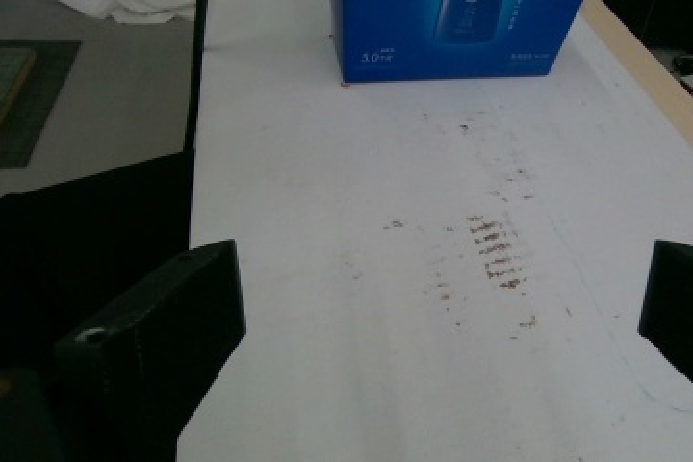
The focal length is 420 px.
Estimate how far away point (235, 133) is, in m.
0.393
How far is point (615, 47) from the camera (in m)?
0.559
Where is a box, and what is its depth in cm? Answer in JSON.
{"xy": [455, 33], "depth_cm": 42.8}
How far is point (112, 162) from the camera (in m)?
1.153
